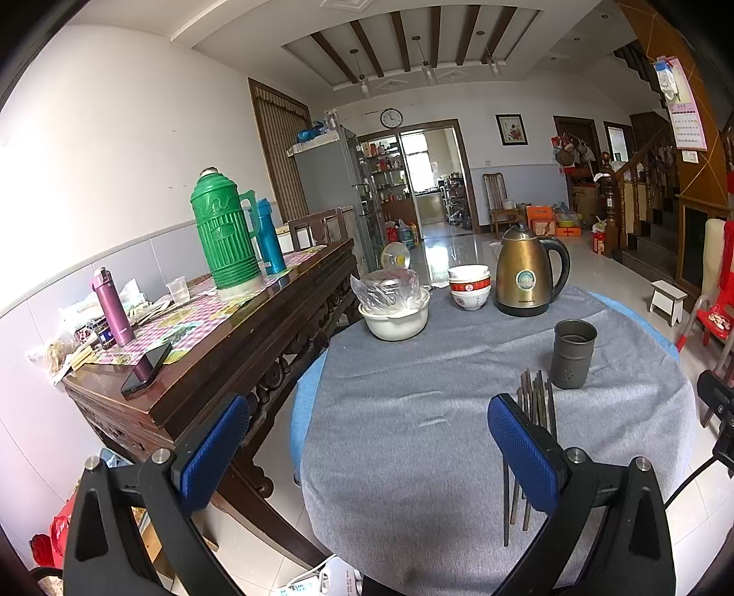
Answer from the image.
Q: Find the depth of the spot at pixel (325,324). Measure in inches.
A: ~33.6 in
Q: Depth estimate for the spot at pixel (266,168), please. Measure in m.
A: ~2.354 m
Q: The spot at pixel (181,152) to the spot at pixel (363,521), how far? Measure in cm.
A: ~206.6 cm
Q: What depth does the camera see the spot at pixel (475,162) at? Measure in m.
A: ~3.981 m
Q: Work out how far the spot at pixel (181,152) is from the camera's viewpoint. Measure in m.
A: ~1.315 m
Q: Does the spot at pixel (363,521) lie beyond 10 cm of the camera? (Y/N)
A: Y
